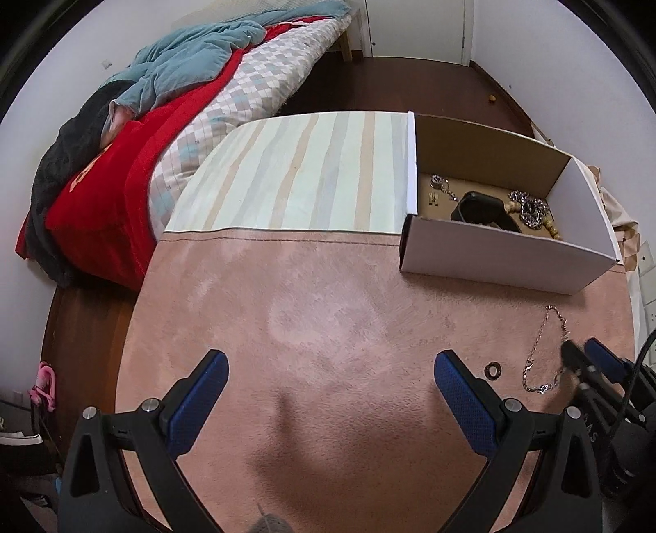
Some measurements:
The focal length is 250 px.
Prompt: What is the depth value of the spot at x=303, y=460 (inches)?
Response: The depth is 5.5 in.

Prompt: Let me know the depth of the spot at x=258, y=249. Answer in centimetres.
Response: The spot at x=258, y=249 sits about 21.8 cm away.

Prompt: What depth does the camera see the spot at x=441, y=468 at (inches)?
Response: The depth is 4.9 in.

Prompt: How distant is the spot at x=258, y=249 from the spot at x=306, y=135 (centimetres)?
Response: Looks like 17.5 cm.

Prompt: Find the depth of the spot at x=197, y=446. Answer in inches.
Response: It's roughly 5.9 in from the lens.

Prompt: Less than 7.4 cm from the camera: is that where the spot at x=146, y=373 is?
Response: No

